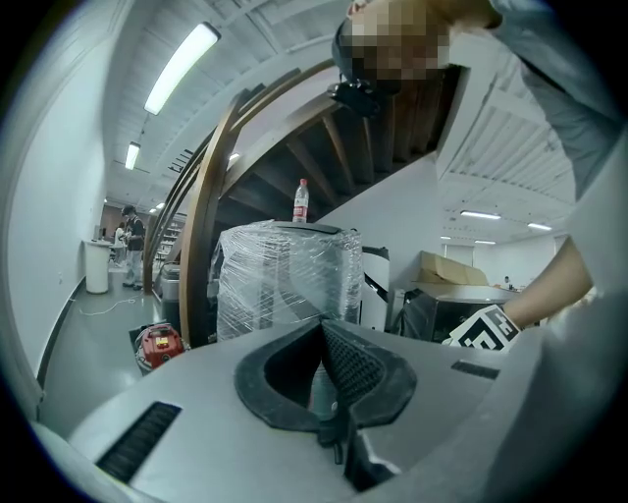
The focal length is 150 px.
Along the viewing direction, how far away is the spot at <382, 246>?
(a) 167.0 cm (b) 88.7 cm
a
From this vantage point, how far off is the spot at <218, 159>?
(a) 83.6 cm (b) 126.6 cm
a
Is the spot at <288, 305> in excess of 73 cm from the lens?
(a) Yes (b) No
b
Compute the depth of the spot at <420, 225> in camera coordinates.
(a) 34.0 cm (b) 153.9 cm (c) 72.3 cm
b
